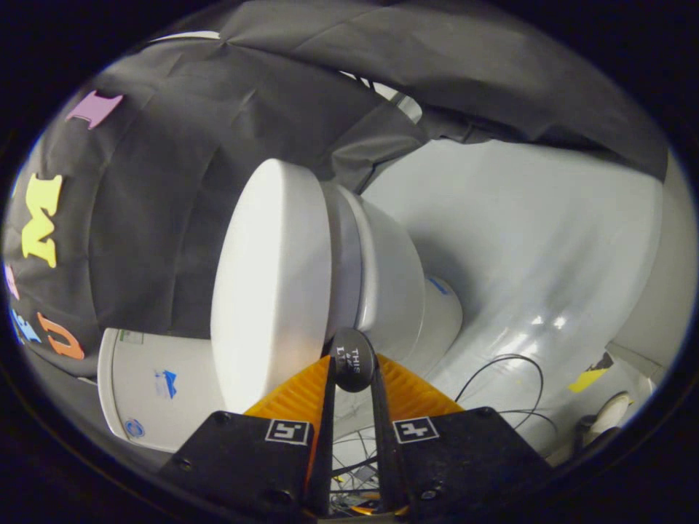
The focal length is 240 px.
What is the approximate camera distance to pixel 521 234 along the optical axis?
0.36m

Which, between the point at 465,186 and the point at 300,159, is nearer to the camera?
the point at 465,186

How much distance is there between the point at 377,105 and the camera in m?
0.54

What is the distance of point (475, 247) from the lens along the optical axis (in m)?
0.43

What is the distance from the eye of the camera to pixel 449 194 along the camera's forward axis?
1.680 feet

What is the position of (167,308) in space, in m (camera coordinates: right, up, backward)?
(-0.670, -0.189, -0.646)

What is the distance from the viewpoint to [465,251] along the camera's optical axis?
0.44 metres

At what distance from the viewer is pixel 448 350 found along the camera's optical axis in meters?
0.39

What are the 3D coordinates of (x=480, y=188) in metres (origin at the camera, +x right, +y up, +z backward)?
(0.298, 0.193, -0.449)

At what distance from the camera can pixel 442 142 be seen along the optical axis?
0.57 meters

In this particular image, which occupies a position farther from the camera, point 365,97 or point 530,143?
point 365,97

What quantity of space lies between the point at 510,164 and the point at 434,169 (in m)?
0.22

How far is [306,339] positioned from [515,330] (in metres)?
0.38

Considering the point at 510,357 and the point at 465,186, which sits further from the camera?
the point at 465,186

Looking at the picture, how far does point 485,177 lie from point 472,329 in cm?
38.8

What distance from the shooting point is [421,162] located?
0.61 m

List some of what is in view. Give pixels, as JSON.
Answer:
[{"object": "pedestal", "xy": [439, 313]}]

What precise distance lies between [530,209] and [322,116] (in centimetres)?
62.7
